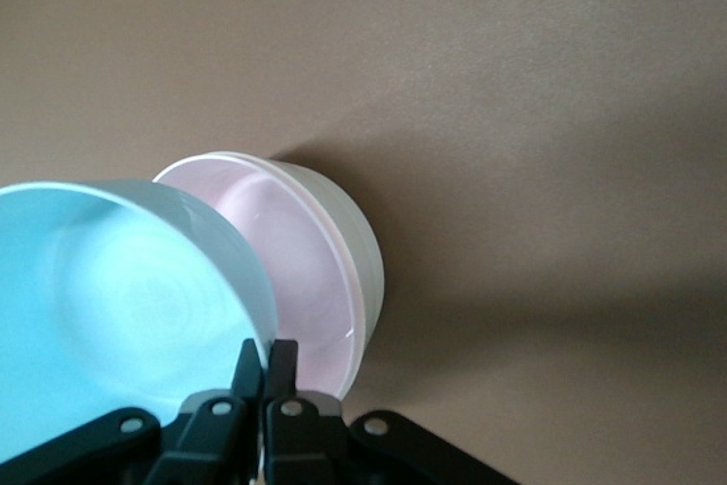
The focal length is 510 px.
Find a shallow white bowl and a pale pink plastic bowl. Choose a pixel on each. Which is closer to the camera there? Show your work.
Shallow white bowl: pixel (360, 241), depth ≈ 20.8 cm
Pale pink plastic bowl: pixel (297, 264), depth ≈ 24.1 cm
Compare the depths: 20.8 < 24.1
Closer: shallow white bowl
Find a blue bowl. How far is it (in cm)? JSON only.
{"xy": [78, 310], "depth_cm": 19.9}
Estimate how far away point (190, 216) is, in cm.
15.6
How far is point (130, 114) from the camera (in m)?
0.30
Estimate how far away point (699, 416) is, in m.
0.17
